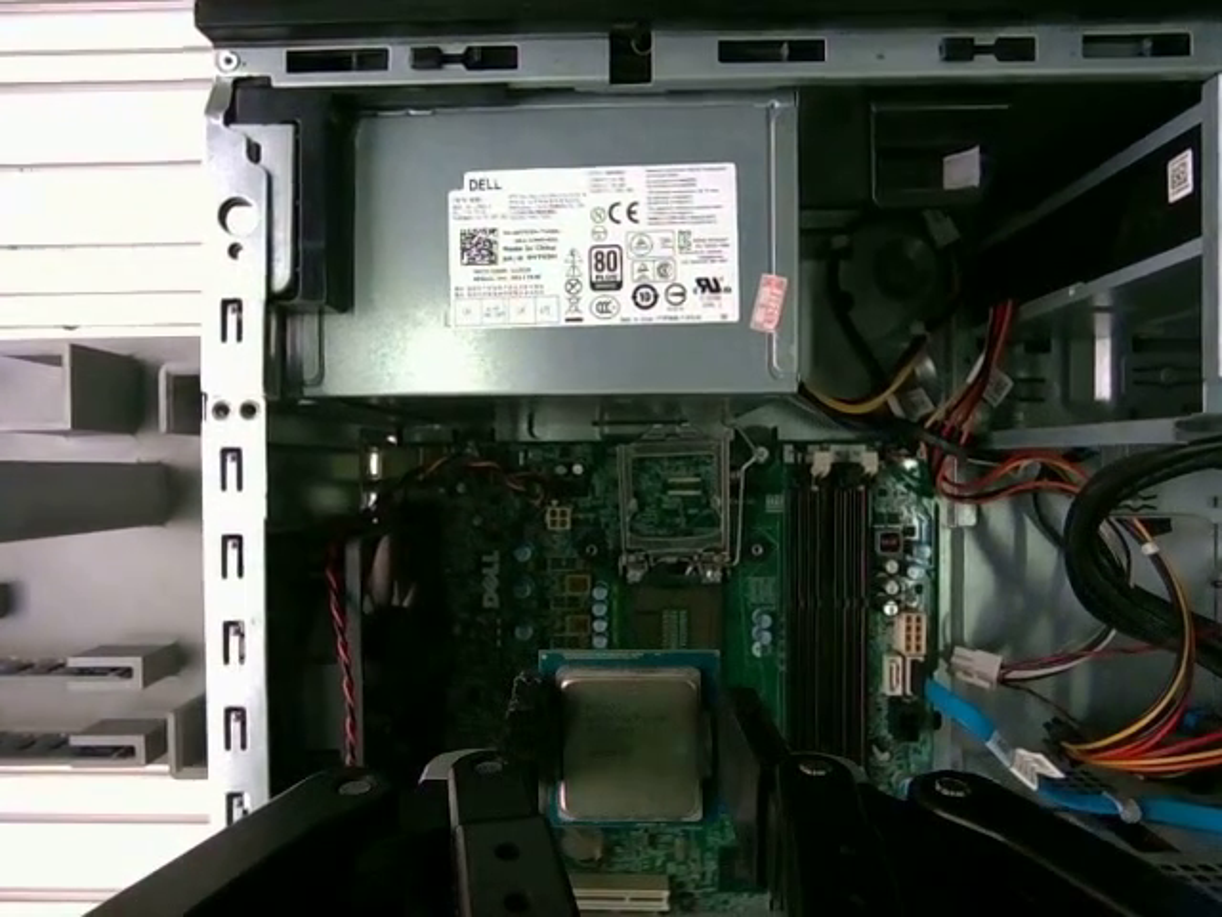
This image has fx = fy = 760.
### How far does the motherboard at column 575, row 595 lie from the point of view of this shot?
around 35cm

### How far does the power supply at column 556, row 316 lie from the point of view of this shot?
around 20cm

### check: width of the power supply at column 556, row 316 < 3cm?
nope

